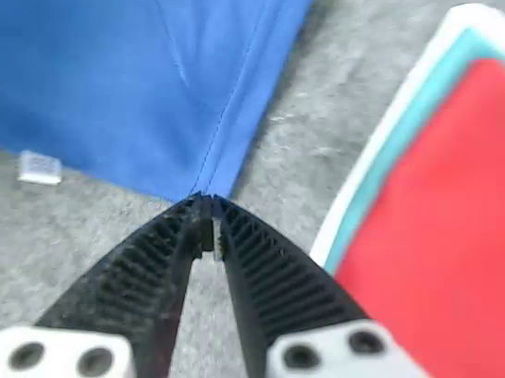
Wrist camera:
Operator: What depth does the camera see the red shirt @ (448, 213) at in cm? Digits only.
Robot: 16.8
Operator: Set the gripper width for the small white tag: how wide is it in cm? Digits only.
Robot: 1.9
